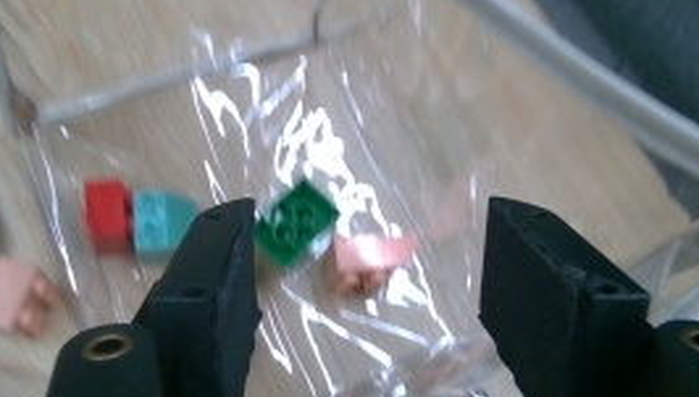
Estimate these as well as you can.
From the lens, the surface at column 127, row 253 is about 0.307 m away.
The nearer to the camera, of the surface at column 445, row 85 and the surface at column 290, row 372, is the surface at column 290, row 372.
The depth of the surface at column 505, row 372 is 0.328 m.
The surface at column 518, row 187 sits 0.383 m from the camera.
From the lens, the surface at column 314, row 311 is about 0.318 m away.
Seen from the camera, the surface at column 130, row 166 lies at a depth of 0.328 m.
